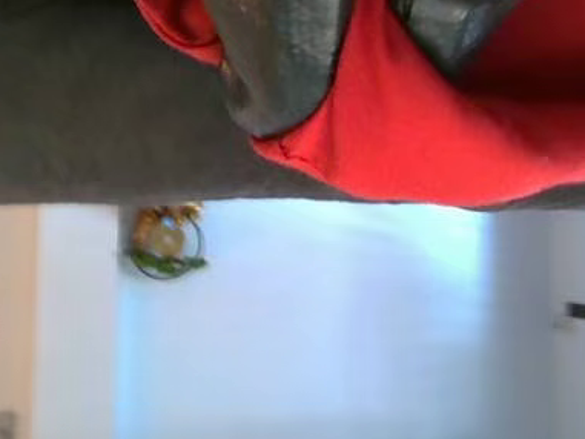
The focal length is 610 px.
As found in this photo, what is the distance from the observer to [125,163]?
0.67 m

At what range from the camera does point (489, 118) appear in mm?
68

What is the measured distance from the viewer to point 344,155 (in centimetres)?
6.8

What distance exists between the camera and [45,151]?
2.101ft

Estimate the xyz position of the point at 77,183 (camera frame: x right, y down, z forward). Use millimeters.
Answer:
(-233, -40, 671)

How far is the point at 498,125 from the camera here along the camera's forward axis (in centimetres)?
6.8

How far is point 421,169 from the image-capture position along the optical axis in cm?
6.7

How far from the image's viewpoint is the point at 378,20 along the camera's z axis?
0.193 ft

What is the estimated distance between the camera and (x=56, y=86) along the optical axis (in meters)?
0.61

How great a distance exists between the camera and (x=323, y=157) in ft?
0.23

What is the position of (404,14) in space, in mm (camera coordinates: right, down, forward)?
(11, -20, 57)
